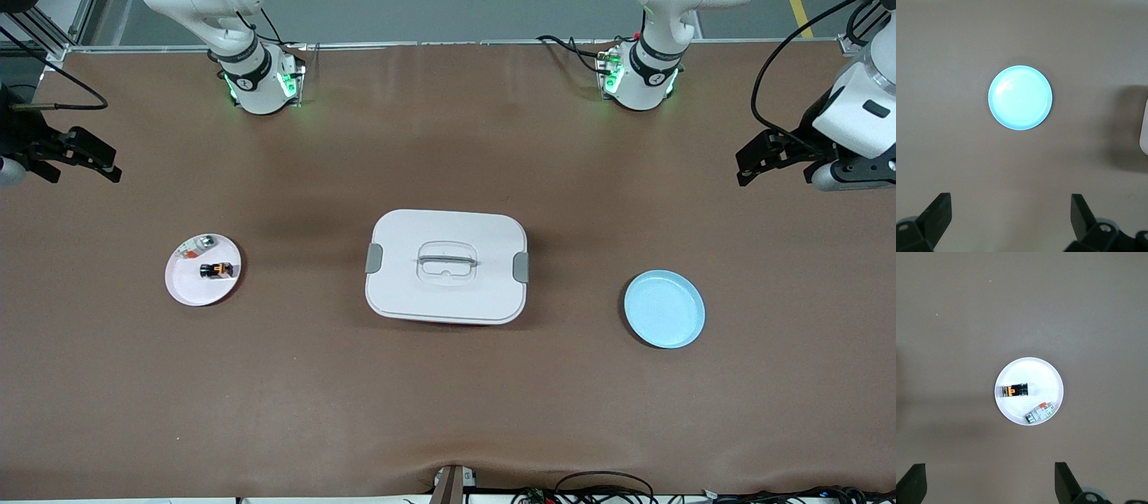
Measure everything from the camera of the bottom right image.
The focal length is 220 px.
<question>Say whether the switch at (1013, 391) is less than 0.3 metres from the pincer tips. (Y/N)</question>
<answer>N</answer>
